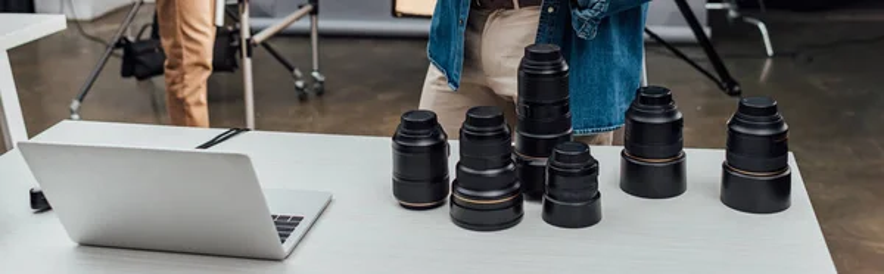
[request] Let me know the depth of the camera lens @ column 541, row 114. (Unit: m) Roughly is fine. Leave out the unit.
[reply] 2.18
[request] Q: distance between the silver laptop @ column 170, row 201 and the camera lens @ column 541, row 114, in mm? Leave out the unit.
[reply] 485
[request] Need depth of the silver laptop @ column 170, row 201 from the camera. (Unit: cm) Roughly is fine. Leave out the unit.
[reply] 203
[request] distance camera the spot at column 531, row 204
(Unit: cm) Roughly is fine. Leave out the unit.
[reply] 219
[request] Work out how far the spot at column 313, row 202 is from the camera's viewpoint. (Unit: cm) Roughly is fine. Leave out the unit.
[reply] 220
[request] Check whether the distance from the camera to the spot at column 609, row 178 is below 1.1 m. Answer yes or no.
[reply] no
